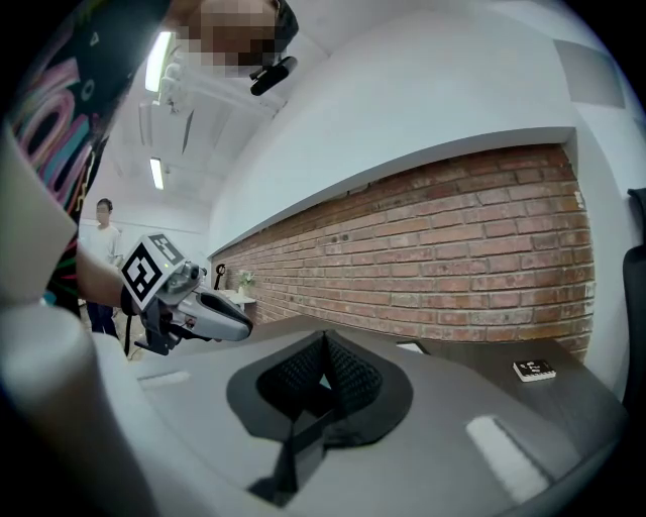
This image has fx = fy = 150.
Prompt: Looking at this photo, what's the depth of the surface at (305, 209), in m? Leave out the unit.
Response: 0.963

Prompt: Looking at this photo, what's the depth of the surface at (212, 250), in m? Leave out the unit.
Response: 2.637

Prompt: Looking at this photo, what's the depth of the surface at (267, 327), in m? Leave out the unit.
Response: 0.705

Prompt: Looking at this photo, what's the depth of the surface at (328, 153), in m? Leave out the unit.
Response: 0.712

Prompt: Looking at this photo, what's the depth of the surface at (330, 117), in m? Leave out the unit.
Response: 0.721

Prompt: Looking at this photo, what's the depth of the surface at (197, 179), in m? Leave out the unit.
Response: 2.543

